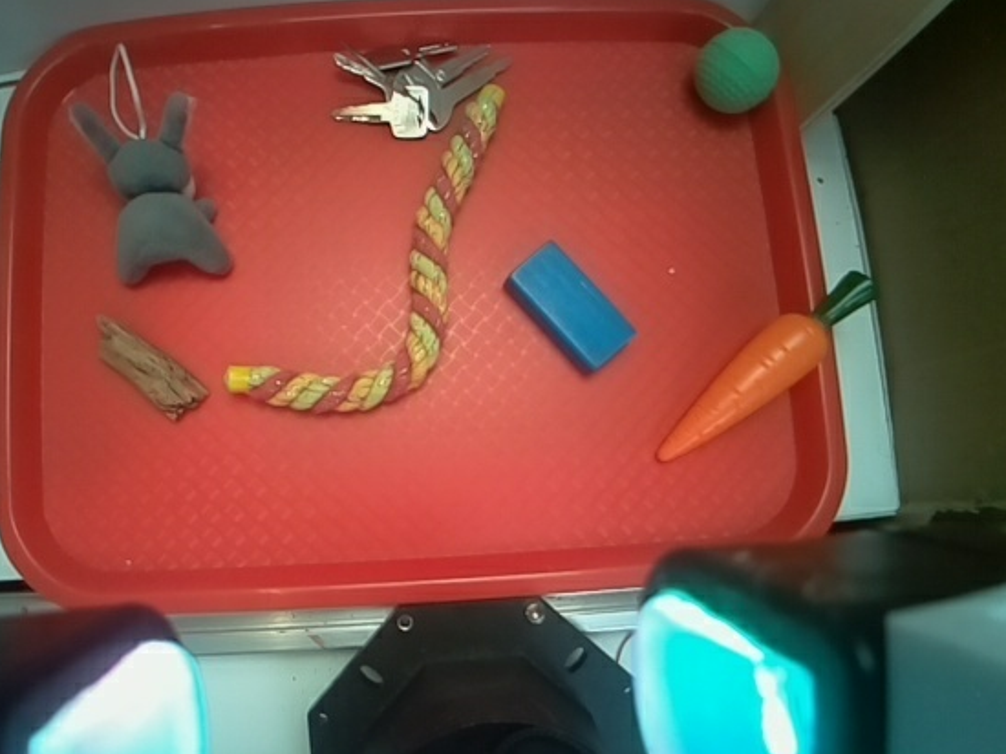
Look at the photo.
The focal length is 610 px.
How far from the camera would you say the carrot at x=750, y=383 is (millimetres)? Roughly 306 mm.
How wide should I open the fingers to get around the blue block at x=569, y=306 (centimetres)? Roughly 3.5 cm.
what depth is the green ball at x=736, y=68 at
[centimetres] Roughly 30.6 cm.
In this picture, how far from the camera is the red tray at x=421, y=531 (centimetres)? Roughly 31.4 cm.
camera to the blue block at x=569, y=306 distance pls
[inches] Roughly 12.2 in.
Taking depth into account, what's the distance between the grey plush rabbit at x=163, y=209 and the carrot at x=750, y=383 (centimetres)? Roughly 31.7 cm.
